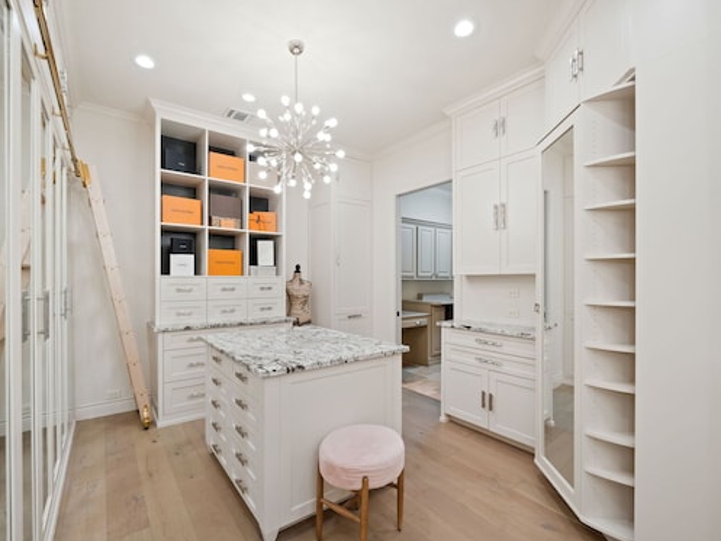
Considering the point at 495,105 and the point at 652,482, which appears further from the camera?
the point at 495,105

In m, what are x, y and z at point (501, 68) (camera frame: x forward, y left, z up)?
(2.75, -1.11, 1.60)

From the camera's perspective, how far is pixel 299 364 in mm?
1682

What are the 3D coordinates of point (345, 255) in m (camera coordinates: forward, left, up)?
(4.33, 0.19, 0.18)

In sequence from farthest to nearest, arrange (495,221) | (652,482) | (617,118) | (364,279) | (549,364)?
(364,279)
(495,221)
(549,364)
(617,118)
(652,482)

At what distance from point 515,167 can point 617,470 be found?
222cm

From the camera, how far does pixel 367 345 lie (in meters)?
2.11

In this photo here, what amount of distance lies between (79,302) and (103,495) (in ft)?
6.15

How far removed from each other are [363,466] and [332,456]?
16 cm

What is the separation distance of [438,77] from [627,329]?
233 cm

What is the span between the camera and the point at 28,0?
1.25m

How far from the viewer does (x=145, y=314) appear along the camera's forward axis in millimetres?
3435

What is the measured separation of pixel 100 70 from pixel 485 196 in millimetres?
3337

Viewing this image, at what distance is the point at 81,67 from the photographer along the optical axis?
268 centimetres

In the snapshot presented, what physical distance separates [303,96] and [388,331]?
9.04 feet

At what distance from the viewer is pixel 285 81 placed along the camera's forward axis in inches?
114

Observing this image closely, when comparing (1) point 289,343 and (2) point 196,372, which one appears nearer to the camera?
(1) point 289,343

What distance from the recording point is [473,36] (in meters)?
2.39

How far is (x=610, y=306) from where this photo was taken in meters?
1.74

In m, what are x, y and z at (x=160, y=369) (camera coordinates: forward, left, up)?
(3.00, 1.79, -0.89)

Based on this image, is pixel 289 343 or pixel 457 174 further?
pixel 457 174

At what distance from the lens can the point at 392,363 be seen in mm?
2058

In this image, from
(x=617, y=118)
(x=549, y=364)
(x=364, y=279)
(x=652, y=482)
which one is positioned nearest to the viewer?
(x=652, y=482)
